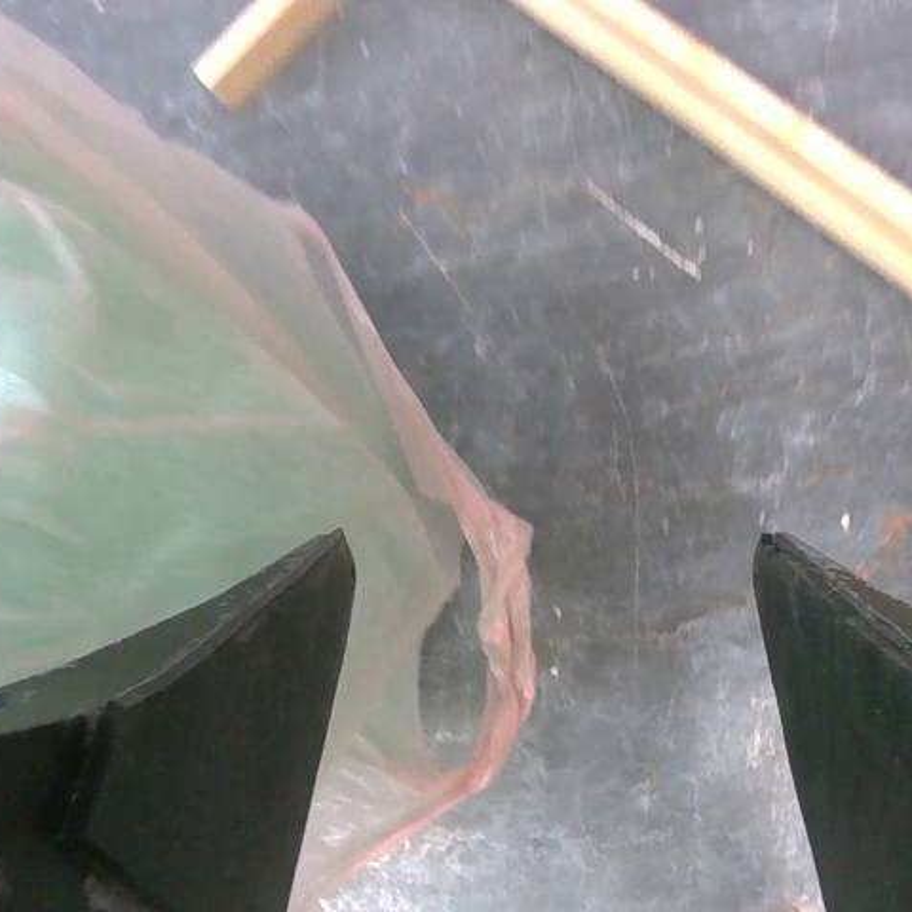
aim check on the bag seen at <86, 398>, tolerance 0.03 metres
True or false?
false
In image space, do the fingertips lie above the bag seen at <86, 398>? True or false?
false
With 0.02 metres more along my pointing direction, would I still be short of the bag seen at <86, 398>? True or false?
false
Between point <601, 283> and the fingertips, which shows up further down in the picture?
the fingertips
